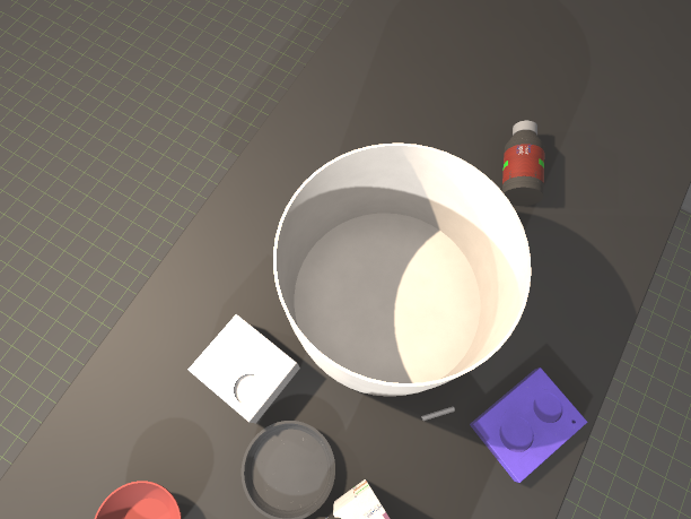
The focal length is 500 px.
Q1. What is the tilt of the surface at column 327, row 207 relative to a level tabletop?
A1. approximately 89°

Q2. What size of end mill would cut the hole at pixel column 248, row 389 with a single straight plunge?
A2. approximately 31 mm

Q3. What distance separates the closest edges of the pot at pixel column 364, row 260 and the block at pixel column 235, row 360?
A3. approximately 15 mm

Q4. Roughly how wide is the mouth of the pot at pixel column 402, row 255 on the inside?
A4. approximately 226 mm

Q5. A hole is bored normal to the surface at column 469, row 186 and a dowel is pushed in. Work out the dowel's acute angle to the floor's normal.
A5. approximately 90°

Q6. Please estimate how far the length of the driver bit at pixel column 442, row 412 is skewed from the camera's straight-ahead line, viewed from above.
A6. approximately 72°

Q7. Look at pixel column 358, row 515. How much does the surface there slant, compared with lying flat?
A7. approximately 0°

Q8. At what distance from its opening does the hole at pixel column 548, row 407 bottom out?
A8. approximately 5 mm

